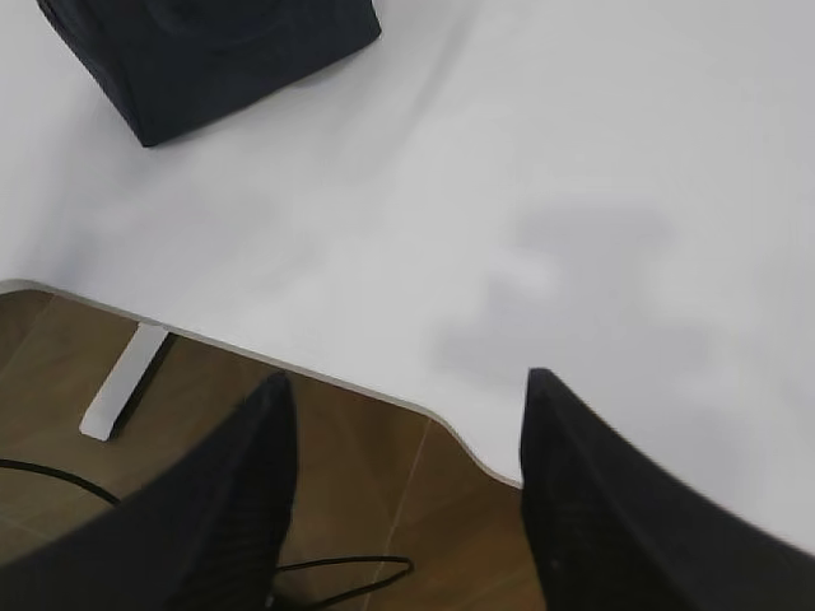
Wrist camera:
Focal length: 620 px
### How far ahead of the fingertips, in the direction they point, is the bag at 176,64?
16.4 inches more.

### State the lateral offset of the bag at 176,64 with respect to the gripper tips.
About 6.6 inches to the left.

### Looking through the wrist camera, do I go up or down to face the bag at 176,64 head-on?
Up, toward the bag at 176,64.

